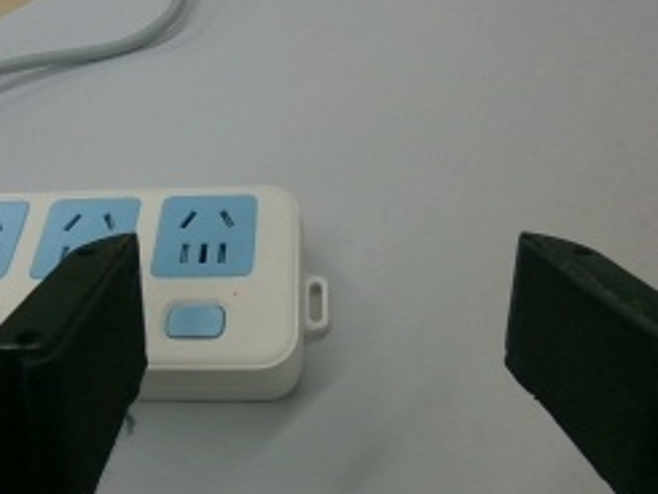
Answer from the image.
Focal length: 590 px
### If I drew a straight line from the spot at column 374, row 425 to the spot at column 167, row 57, how long would it be, in centimeters? No need to be exact.
22 centimetres

### What's the 3D distance the spot at column 525, row 420 to the spot at column 114, row 256, in centimeters? No need to be exact.
16 centimetres

### Which one is farther, camera-wise: the spot at column 116, row 157 or the spot at column 277, row 387?
The spot at column 116, row 157

### How far back from the lens is the spot at column 114, row 256, in centimeters? No need to be exact.
9 centimetres

### If I'm looking through this camera, how far away is the spot at column 648, row 87, in centimeters? No need to be exact.
29 centimetres

### How much distance lies between the spot at column 116, row 157 and the spot at column 277, row 387, point to point, in centimeters? No need to be exact.
14 centimetres

### Relative to the camera, is the spot at column 167, row 57 farther off than the spot at column 374, row 425? (yes/no)
Yes

### What is the distance between the camera and the spot at column 525, row 420, in centimeters? No need to be exact.
20 centimetres

